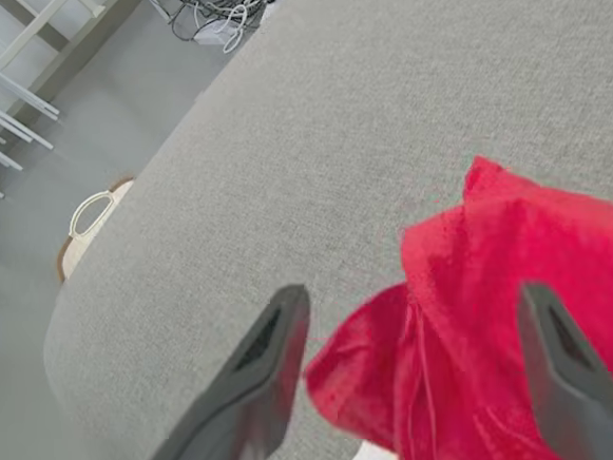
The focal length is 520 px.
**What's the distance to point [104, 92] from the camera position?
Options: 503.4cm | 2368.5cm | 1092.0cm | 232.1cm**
232.1cm

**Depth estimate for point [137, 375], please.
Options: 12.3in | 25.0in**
12.3in

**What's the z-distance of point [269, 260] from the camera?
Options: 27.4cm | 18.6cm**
27.4cm

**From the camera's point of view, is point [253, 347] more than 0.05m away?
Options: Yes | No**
Yes

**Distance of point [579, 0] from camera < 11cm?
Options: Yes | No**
No

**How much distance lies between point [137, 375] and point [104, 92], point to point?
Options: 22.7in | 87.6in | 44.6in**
87.6in

